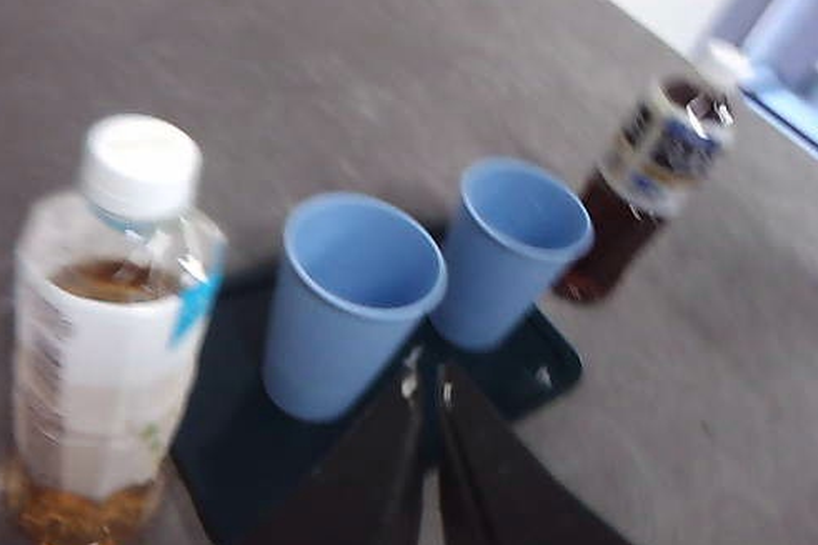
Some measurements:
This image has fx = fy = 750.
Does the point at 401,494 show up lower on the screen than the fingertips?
yes
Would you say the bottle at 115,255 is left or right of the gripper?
left
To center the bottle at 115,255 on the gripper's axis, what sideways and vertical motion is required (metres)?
0.100 left, 0.027 down
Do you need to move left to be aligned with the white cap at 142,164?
yes
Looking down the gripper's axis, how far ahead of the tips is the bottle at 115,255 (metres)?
0.114
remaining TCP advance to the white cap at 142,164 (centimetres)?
11.3
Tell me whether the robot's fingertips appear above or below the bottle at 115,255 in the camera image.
below
